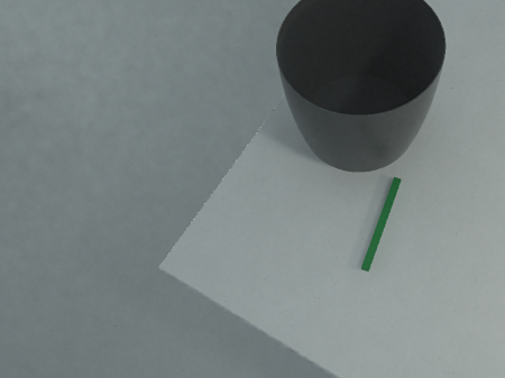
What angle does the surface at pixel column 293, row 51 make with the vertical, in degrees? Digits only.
4
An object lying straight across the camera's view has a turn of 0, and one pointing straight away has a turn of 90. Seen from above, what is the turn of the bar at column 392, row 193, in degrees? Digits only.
67
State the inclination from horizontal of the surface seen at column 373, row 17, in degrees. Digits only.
86
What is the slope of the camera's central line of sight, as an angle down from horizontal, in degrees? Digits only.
62
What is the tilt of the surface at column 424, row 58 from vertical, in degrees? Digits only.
5
